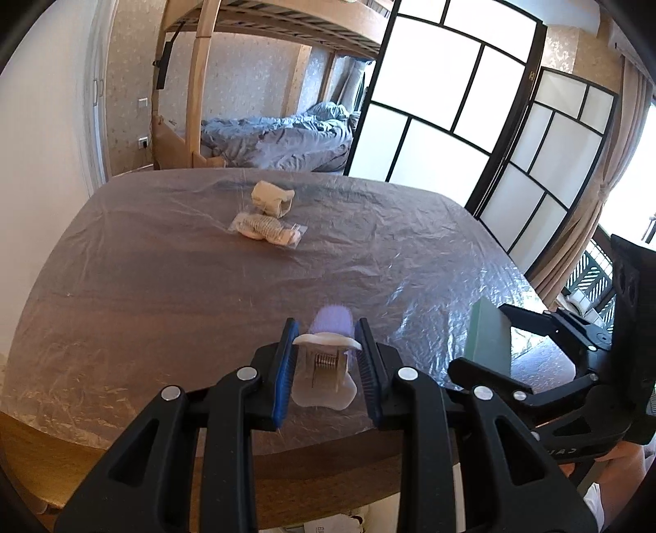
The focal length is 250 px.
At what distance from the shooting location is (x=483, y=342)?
140 mm

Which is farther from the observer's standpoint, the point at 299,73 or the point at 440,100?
the point at 299,73

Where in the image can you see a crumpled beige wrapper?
[272, 198]

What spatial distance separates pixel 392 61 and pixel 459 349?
4.126 feet

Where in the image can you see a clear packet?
[267, 228]

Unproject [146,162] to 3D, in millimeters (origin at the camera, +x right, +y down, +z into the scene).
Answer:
(-1718, -1011, 1818)

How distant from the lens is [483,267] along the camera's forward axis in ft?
1.056

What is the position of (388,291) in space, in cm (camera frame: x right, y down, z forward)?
(6.2, 2.3, 24.1)

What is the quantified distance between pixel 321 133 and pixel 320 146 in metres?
0.371

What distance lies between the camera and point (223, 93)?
6.448 feet

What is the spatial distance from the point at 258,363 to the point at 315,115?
3.088 m

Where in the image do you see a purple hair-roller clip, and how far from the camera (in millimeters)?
[330,324], 111 millimeters

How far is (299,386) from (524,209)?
1761 mm

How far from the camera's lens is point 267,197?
27.1cm

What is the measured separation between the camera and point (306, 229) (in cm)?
26.9

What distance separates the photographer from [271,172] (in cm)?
37.4

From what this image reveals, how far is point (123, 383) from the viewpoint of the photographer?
0.383 ft

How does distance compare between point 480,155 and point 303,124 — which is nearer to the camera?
point 480,155

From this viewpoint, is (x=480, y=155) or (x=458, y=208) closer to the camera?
(x=458, y=208)

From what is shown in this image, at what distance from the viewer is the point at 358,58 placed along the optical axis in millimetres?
2186
